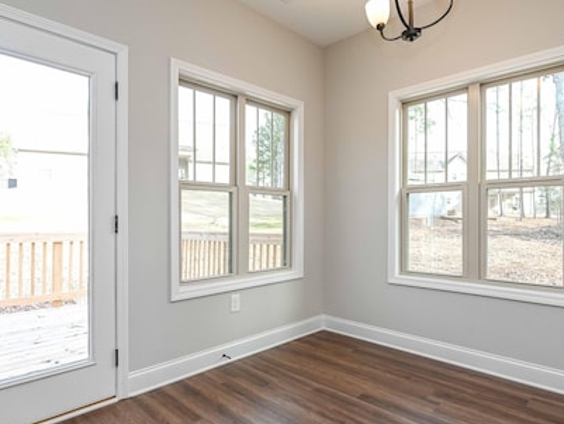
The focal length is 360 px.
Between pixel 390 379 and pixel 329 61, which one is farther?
pixel 329 61

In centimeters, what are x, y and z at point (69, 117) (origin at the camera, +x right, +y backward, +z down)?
(-129, -222, -57)

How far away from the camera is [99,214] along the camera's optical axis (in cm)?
231

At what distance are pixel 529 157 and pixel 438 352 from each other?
67.8 inches

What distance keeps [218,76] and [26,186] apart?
5.24 ft

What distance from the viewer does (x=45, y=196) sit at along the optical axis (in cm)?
215

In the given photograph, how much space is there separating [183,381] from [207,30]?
2.70 metres

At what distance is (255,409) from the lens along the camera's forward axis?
2.27 meters

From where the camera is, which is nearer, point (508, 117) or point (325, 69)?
point (508, 117)

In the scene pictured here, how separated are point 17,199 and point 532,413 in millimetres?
3281

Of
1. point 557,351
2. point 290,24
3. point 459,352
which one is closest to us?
point 557,351

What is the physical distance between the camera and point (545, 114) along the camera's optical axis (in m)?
2.61

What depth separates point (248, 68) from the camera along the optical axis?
3176mm

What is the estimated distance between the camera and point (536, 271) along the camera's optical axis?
2635mm

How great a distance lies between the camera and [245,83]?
3140mm

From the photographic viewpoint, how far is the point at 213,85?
3.02 m

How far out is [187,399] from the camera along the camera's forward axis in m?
2.39

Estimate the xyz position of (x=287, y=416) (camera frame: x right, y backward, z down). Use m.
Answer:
(0.04, -2.18, 1.24)

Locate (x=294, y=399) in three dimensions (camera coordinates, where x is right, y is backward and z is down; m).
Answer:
(0.09, -2.39, 1.24)

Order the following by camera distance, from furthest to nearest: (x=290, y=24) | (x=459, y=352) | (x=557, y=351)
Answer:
(x=290, y=24) → (x=459, y=352) → (x=557, y=351)

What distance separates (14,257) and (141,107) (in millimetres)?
1195

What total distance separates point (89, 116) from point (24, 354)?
4.71 feet

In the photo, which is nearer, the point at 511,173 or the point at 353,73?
the point at 511,173
